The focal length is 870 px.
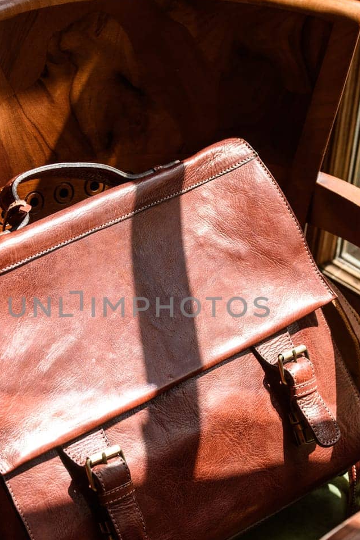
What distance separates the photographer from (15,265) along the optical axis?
86cm

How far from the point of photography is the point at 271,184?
1004mm

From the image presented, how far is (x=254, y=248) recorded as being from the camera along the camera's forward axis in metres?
0.98

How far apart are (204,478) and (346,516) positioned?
9.1 inches

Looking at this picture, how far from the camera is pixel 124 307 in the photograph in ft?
2.95

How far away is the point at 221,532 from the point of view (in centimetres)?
93

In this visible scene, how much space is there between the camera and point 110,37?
1033mm

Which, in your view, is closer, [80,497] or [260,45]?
[80,497]

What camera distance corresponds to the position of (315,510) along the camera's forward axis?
1.04 m

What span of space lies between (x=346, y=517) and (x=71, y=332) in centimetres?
42

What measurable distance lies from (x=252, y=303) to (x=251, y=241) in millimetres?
71

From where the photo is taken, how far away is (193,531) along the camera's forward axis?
90 cm

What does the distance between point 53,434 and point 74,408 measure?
34 millimetres

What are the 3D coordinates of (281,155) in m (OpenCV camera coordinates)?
(0.13, -0.15, 1.13)

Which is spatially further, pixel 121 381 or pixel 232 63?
pixel 232 63

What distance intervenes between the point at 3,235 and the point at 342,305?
450 mm

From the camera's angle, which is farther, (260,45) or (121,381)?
(260,45)

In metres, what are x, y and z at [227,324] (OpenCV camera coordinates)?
(0.05, 0.06, 0.94)

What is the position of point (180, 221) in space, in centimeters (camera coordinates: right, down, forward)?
(0, -5, 95)

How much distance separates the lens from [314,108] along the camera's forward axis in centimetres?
107

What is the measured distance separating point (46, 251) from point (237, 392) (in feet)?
0.83
